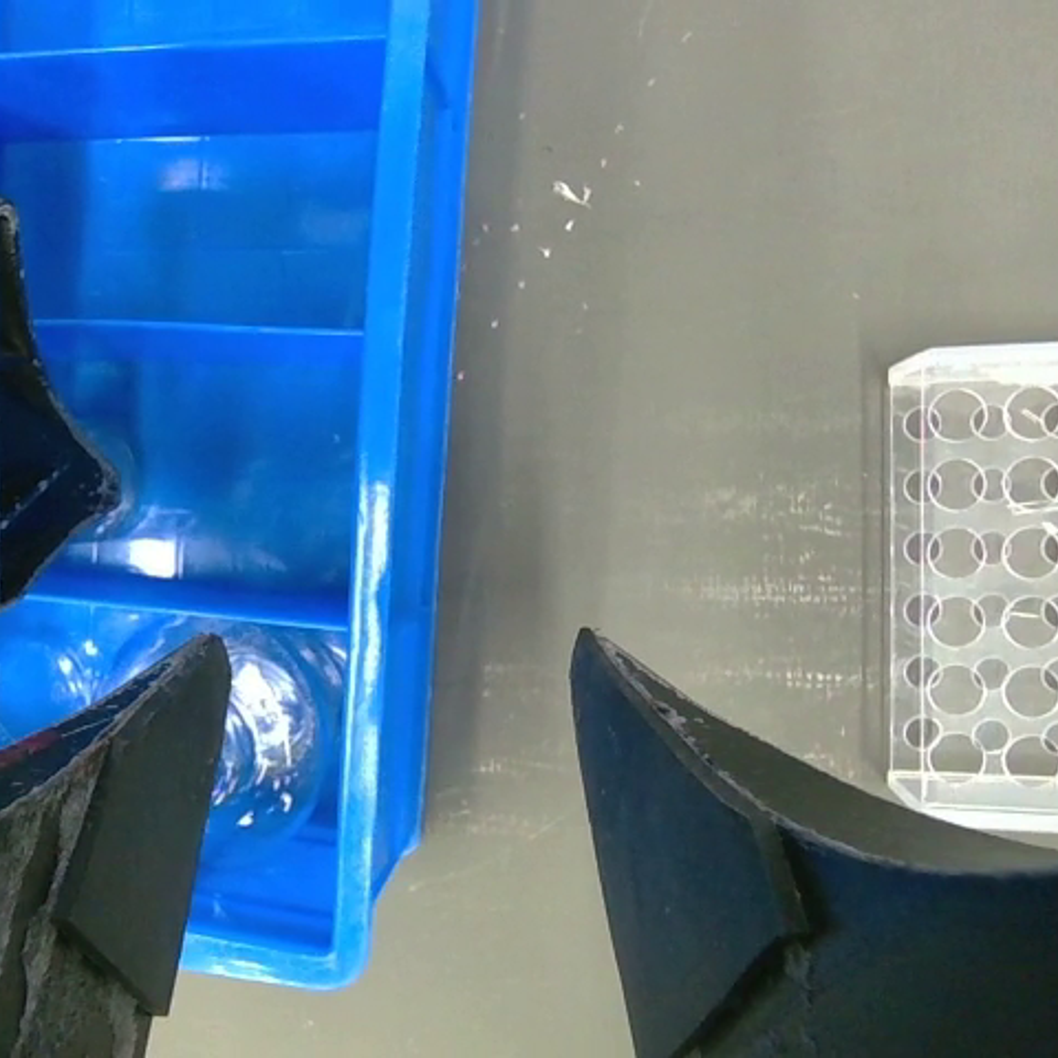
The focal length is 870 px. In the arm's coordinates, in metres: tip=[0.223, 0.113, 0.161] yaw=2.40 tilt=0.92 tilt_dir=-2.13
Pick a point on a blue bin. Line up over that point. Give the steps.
Blue bin: at (232, 175)
Going straight down, the gripper lands at: (507, 608)
Error right in the image ≈ -0.099 m
Error up in the image ≈ 0.156 m
Image right, in the arm's axes = (cos(yaw), sin(yaw)) = (cos(2.40), sin(2.40)) = (-0.737, 0.675)
Image up, in the arm's axes = (-sin(yaw), cos(yaw)) = (-0.675, -0.737)
Move = error right · image right + error up · image up = -0.099 · (-0.737, 0.675) + 0.156 · (-0.675, -0.737) = (-0.032, -0.182) m
New position = tip + move = (0.223, 0.113) + (-0.032, -0.182) = (0.191, -0.069) m
Distance to move = √((-0.032)² + (-0.182)²) = 0.185 m
Lined up before the move (within 0.02 m)? 0.185 ≥ 0.02, so no
